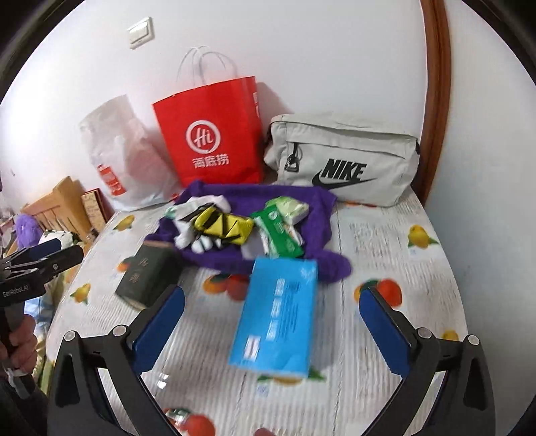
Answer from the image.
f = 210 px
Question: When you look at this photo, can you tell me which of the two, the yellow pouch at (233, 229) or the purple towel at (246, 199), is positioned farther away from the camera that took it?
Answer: The purple towel

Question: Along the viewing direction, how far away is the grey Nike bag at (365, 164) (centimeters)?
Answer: 37.8 cm

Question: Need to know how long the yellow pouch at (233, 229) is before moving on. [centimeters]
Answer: 10.7 cm

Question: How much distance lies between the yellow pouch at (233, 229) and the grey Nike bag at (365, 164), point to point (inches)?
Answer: 11.5 in

